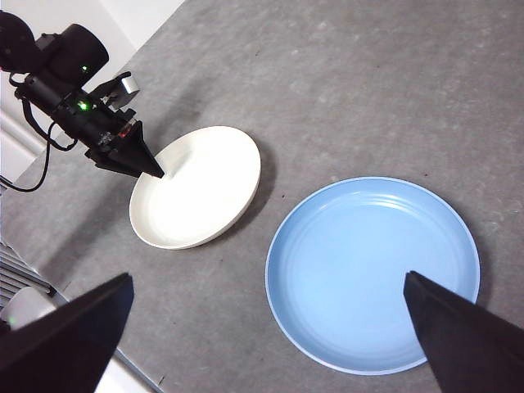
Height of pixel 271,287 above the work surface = 0.023 m.
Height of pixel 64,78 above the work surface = 0.186 m.
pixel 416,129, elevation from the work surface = 0.000 m.
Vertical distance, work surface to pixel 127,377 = 0.000 m.
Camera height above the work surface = 0.366 m.
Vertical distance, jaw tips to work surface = 0.255 m.
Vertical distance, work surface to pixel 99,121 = 0.134 m.
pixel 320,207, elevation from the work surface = 0.017 m.
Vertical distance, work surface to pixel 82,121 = 0.146 m.
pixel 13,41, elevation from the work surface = 0.247 m.
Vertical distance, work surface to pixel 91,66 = 0.177 m.
